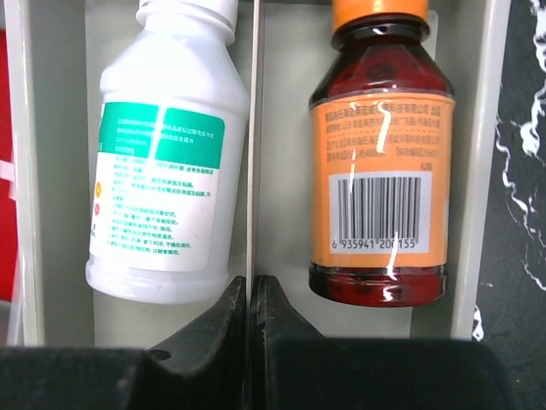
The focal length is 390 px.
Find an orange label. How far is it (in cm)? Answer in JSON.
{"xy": [382, 144], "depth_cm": 12.3}
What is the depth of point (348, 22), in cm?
12.8
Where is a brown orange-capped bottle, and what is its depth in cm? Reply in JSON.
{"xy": [382, 103], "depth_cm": 12.3}
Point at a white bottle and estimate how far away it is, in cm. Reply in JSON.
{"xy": [149, 225], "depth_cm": 11.8}
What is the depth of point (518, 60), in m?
0.24
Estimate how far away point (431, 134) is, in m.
0.12
